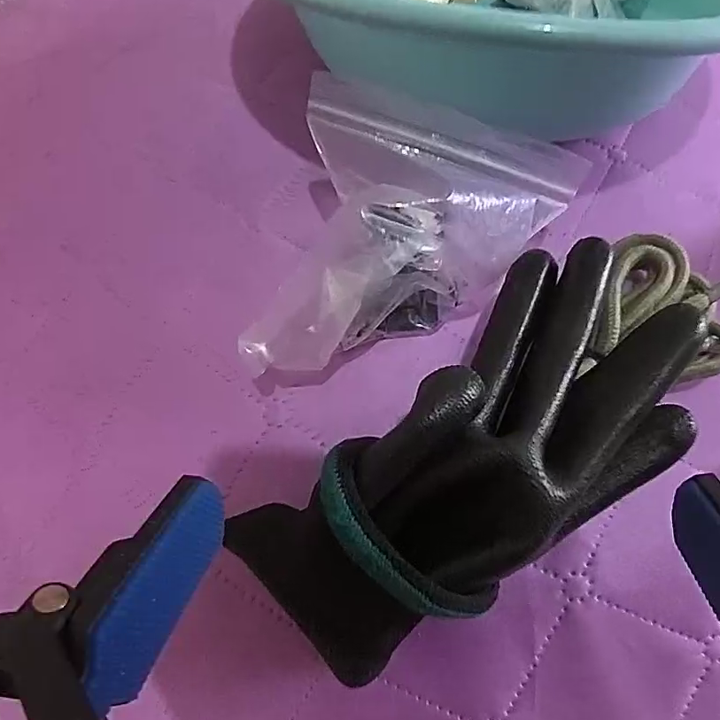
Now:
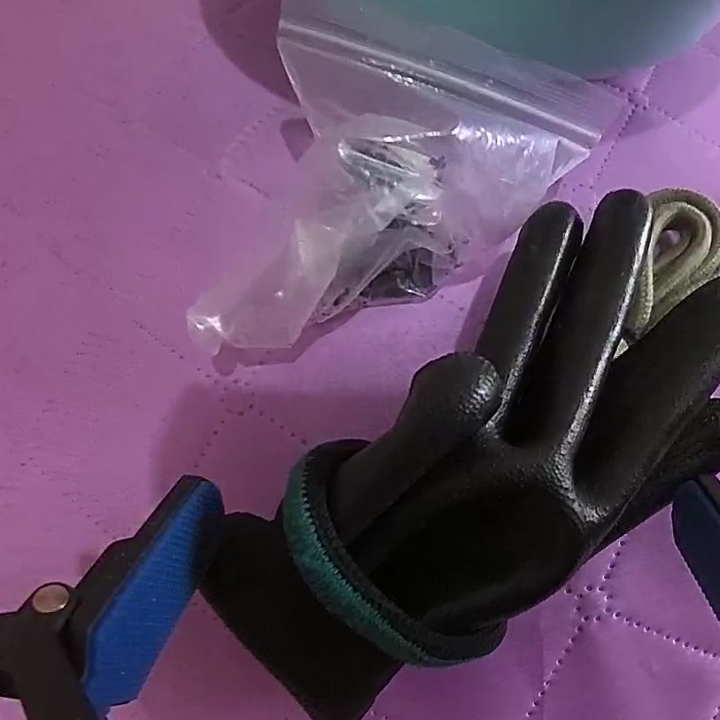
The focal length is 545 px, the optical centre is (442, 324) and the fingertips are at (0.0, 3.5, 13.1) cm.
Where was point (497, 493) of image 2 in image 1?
[483, 474]
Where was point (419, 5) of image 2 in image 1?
[425, 86]
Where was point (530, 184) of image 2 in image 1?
[513, 236]
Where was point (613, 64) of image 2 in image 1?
[591, 127]
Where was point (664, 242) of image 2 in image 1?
[634, 278]
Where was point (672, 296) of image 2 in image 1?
[635, 323]
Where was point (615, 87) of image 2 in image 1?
[595, 145]
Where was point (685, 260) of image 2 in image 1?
[650, 294]
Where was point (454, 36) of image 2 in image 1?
[452, 115]
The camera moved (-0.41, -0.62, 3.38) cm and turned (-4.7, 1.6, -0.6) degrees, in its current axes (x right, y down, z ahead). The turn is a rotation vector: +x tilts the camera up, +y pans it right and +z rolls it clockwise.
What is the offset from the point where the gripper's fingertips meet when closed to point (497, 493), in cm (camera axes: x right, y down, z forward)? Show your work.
Same point in image 1: (483, 474)
Lens distortion: small
Corrected for the turn = (483, 474) rotated by (4.7, -1.6, 0.6) degrees = (466, 427)
Disparity in y = 427 - 493 = -66 px
Pixels from centre = 427 - 324 = 103 px
Depth = (focal length · move down - pixels from centre · move ahead) / disparity = (545 · (-0.62) - 103 · 3.38) / (-66) = (-337.9 - 348.14) / (-66) = -686.04 / (-66) = 10.4 cm
Right of the camera = (x - centre x) · depth / focal length = (497 - 442) · 10.4 / 545 = 1.0 cm
Down from the camera = (y - centre y) · depth / focal length = (493 - 324) · 10.4 / 545 = 3.2 cm
Offset = (right, down, depth) - fingertips = (1.0, 3.2, 10.4) - (0.0, 3.5, 13.1) = (1.0, -0.3, -2.7) cm
Is that point where the fingertips would close? maybe
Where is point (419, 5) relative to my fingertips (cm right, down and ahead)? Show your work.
Same point in image 1: (425, 86)
Lens distortion: too large to triangulate
Depth by eye ≈ 14.6 cm
Right of the camera ≈ -0.7 cm
Down from the camera ≈ -9.7 cm
Offset = (right, down, depth) - fingertips = (-0.7, -9.7, 14.6) - (0.0, 3.5, 13.1) = (-0.7, -13.2, 1.5) cm
Is that point where the fingertips would close? no
